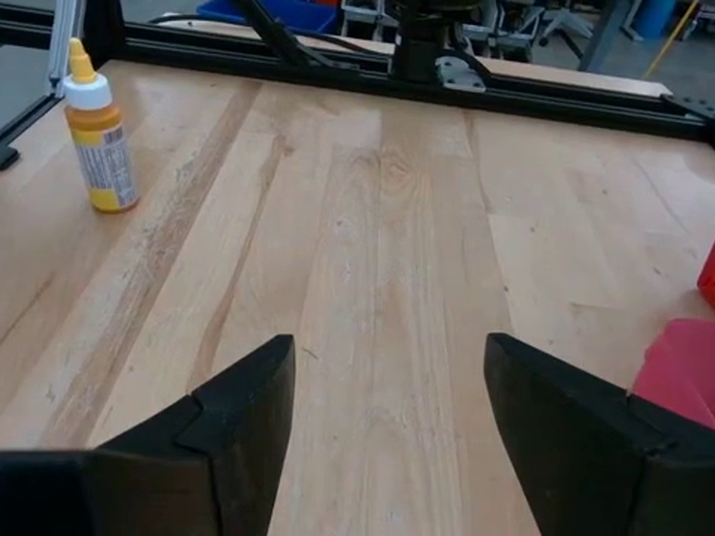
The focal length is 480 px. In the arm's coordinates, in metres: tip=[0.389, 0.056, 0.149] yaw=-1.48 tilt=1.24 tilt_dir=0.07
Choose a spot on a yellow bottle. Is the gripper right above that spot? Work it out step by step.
Yellow bottle: pixel (102, 127)
Spot straight below the gripper: below the image
Error right in the image ≈ -0.168 m
Error up in the image ≈ 0.233 m
Image right, in the arm's axes = (cos(yaw), sin(yaw)) = (cos(-1.48), sin(-1.48)) = (0.091, -0.996)
Image up, in the arm's axes = (-sin(yaw), cos(yaw)) = (0.996, 0.091)
Move = error right × image right + error up × image up = -0.168 × (0.091, -0.996) + 0.233 × (0.996, 0.091) = (0.217, 0.189) m
Goal = tip + move = (0.389, 0.056) + (0.217, 0.189) = (0.606, 0.245) m
Length of the move = √(0.217² + 0.189²) = 0.288 m
Lined up (within 0.02 m)? 0.288 ≥ 0.02, so no
